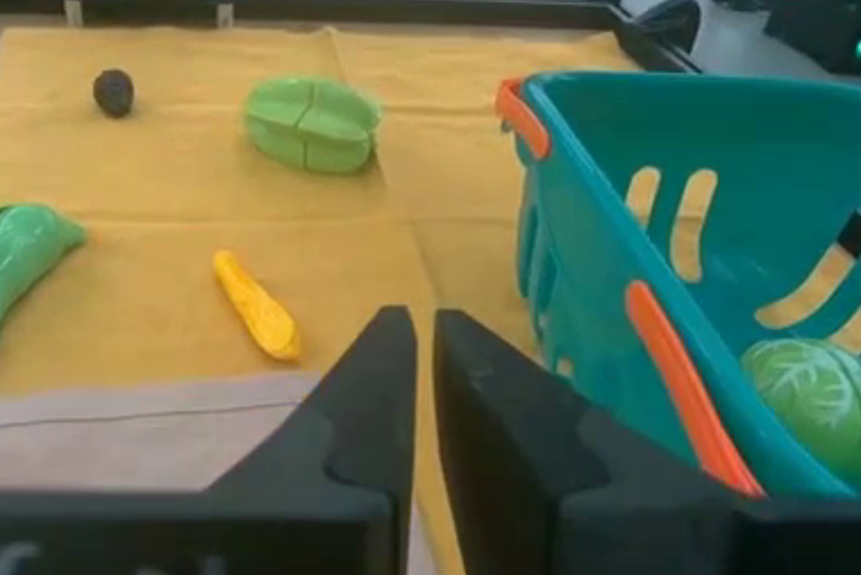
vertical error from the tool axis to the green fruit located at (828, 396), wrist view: 7.9 centimeters down
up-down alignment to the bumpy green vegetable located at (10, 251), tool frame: 5.0 centimeters down
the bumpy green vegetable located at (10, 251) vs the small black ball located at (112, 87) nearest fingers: the bumpy green vegetable
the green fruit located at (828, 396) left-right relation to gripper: right
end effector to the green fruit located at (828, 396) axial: 11.1 centimeters
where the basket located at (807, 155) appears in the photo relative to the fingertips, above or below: above
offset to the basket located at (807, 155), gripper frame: 17.9 centimeters right / 2.2 centimeters down / 20.4 centimeters forward
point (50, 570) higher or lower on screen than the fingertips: lower
